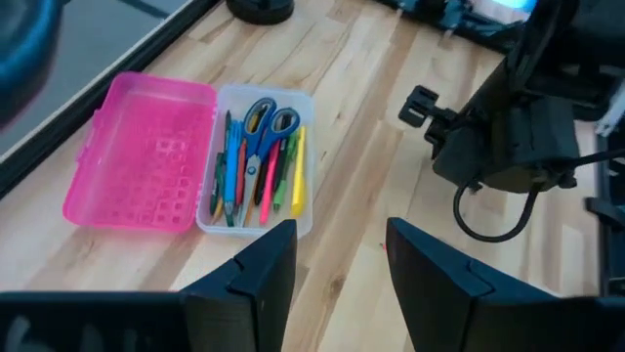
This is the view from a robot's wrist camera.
Measured from the fingertips, the pink pencil is 29 cm away.
In the left-right direction, the blue-handled scissors is displaced from the claw by 8 cm to the left.
The gripper's remaining advance to be level with the blue-handled scissors is 33 cm.
